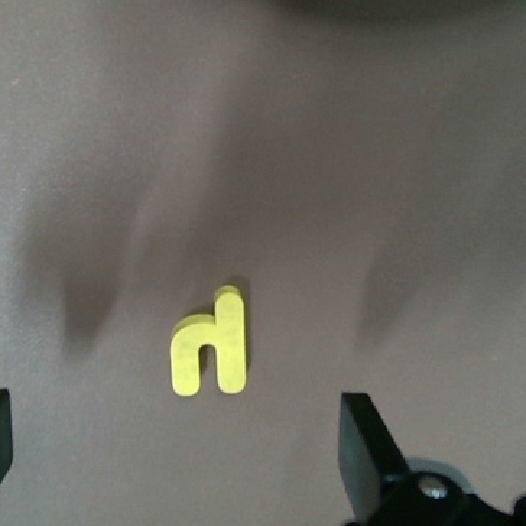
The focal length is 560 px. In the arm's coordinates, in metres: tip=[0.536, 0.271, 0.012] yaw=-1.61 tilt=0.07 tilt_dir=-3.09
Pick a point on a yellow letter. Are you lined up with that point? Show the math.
Yellow letter: pixel (221, 330)
Where the gripper would land: (182, 383)
Offset right in the picture ≈ 0.013 m
Offset up in the picture ≈ 0.018 m
Picture right, in the arm's axes = (cos(yaw), sin(yaw)) = (cos(-1.61), sin(-1.61)) = (-0.039, -0.999)
Picture up, in the arm's axes = (-sin(yaw), cos(yaw)) = (0.999, -0.039)
Move = offset right × picture right + offset up × picture up = 0.013 × (-0.039, -0.999) + 0.018 × (0.999, -0.039) = (0.017, -0.014) m
Goal = tip + move = (0.536, 0.271) + (0.017, -0.014) = (0.553, 0.257) m
Length of the move = √(0.017² + (-0.014)²) = 0.022 m
Lined up (within 0.02 m)? 0.022 ≥ 0.02, so no
